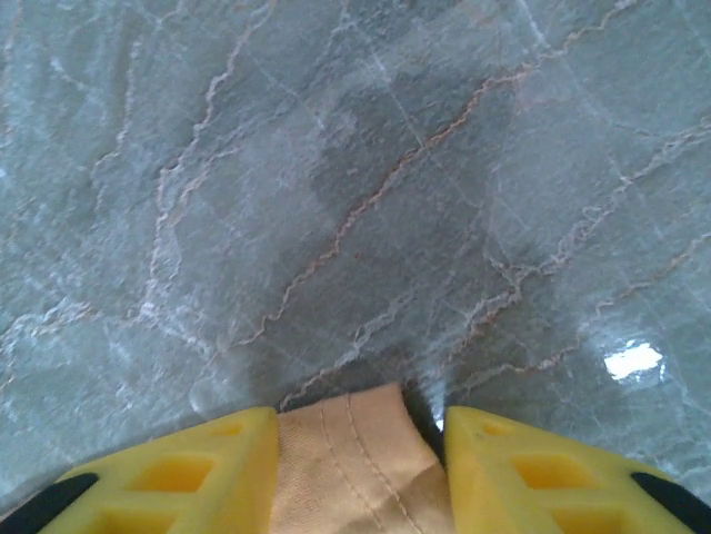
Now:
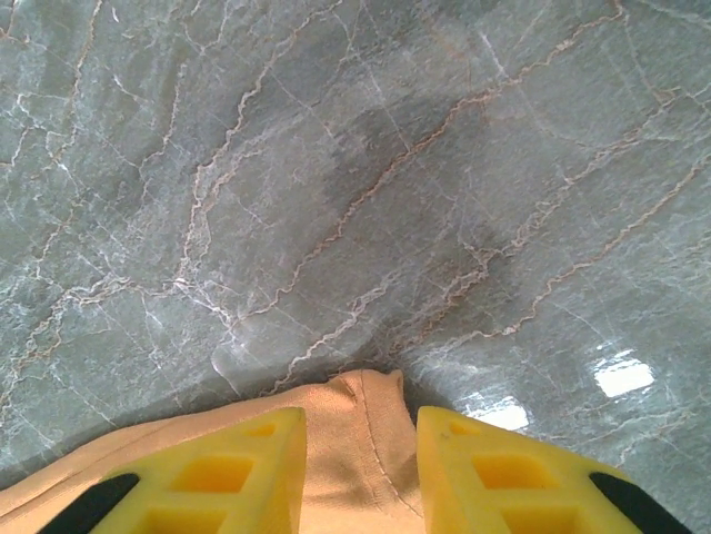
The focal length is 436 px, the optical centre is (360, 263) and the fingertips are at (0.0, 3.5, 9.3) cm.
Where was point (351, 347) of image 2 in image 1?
[353, 384]
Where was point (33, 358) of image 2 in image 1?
out of view
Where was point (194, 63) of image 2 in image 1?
[150, 41]
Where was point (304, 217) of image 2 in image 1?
[293, 230]
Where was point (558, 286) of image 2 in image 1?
[609, 310]
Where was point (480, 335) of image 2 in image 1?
[511, 369]
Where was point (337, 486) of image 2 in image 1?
out of view
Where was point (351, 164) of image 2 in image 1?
[349, 163]
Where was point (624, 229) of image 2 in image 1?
[697, 240]
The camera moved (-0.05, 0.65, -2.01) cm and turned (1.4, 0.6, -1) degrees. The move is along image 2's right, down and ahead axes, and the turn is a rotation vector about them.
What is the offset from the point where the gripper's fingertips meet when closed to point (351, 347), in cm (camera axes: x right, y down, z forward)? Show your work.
Match in image 1: (353, 384)
Lens distortion: small
Without the rotation = (353, 384) rotated by (-1.4, -0.6, 1) degrees = (346, 395)
Parallax in y = 395 - 347 = 48 px
Pixels from centre = 395 - 263 = 132 px
Depth = (focal length * move down - pixels from centre * move ahead) / parallax = (436 * 0.65 - 132 * (-2.01)) / 48 = (283.4 - (-265.32)) / 48 = 548.72 / 48 = 11.4 cm
Right of the camera = (x - centre x) * depth / focal length = (351 - 360) * 11.4 / 436 = -0.2 cm
Down from the camera = (y - centre y) * depth / focal length = (347 - 263) * 11.4 / 436 = 2.2 cm
Offset = (right, down, depth) - fingertips = (-0.2, 2.2, 11.4) - (0.0, 3.5, 9.3) = (-0.2, -1.3, 2.1) cm
Between the fingers? no
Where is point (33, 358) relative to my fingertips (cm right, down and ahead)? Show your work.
Match in image 1: out of view, so can't triangulate
Depth by eye: about 12.9 cm
Right of the camera: about -9.8 cm
Down from the camera: about 2.9 cm
Offset = (right, down, depth) - fingertips = (-9.8, 2.9, 12.9) - (0.0, 3.5, 9.3) = (-9.8, -0.6, 3.6) cm
Between the fingers? no
